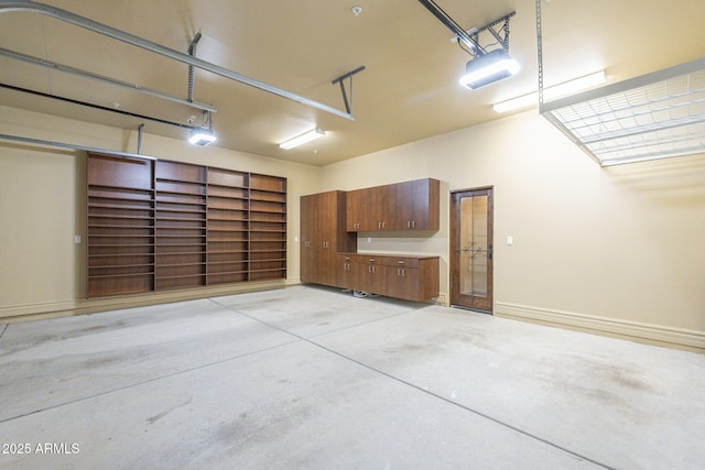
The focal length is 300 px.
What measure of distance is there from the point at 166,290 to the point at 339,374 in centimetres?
474

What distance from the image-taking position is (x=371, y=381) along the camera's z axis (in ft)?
8.81

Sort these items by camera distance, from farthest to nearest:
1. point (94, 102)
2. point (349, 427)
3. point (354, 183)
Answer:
point (354, 183) > point (94, 102) > point (349, 427)

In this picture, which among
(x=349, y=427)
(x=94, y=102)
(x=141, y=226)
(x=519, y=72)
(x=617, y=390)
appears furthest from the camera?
(x=141, y=226)

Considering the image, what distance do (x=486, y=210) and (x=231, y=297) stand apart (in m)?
5.51

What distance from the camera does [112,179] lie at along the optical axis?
537 centimetres

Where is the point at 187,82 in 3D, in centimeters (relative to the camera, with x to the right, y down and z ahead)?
(-214, -199, 384)

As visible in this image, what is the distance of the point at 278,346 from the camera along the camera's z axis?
3555 millimetres

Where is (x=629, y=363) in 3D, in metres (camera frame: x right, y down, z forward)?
(2.88, 1.34, 3.07)

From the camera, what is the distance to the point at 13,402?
236 cm

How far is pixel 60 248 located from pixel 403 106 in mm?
6149

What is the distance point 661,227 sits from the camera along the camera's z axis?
3.61 meters

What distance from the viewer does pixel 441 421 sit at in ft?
6.95

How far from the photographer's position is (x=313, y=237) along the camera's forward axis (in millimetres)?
7676

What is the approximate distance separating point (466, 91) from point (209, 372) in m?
4.54

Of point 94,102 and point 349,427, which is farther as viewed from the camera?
point 94,102

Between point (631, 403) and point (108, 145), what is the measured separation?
7934mm

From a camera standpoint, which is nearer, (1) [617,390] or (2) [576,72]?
(1) [617,390]

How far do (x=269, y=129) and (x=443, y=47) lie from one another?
3501 millimetres

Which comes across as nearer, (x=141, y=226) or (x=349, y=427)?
(x=349, y=427)

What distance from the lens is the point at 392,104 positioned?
14.6 ft

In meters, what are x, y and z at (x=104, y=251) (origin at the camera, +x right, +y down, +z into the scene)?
(-4.44, 0.30, 5.28)

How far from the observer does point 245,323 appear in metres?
4.55
